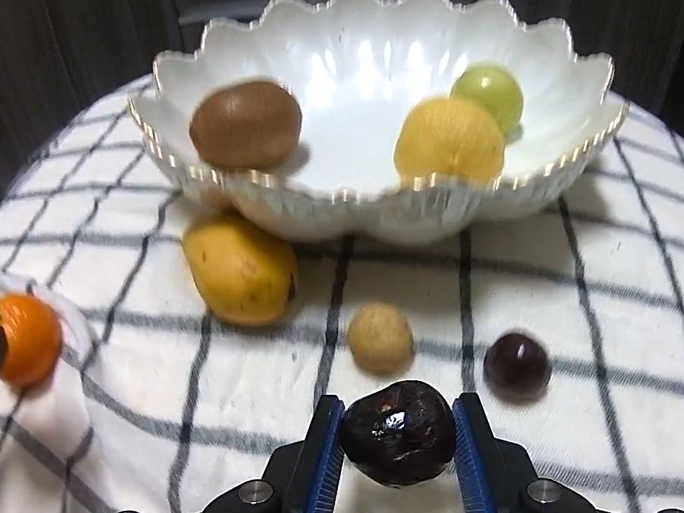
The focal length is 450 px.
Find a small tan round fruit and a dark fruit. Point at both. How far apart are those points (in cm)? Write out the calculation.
Small tan round fruit: at (380, 339), depth: about 17.5 cm
Dark fruit: at (396, 433), depth: about 10.6 cm
Gap across the image: about 1.7 cm
Depth gap = 17.5 - 10.6 = 6.9 cm
Straight-line distance = sqrt(gap across the image^2 + depth gap^2) = sqrt(1.7^2 + 6.9^2) = 7.1 cm
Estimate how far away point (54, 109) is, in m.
0.815
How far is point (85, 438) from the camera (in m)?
0.157
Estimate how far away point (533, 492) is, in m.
0.070
